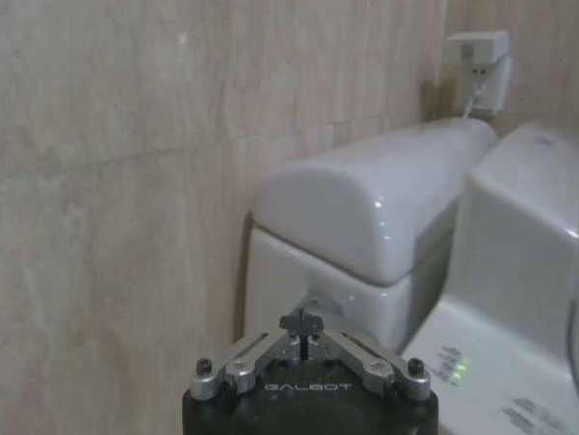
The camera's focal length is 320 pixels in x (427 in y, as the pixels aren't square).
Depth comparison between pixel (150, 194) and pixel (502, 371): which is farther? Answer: pixel (150, 194)
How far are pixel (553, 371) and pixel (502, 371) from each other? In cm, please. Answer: 3.5
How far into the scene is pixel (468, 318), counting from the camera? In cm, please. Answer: 21.9
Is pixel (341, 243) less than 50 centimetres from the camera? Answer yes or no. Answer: yes
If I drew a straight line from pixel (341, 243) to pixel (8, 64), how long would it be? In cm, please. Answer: 23.7
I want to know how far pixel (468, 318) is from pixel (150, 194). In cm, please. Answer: 25.5
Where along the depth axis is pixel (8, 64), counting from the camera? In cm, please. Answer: 18.8
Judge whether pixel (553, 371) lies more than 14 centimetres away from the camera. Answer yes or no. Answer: yes
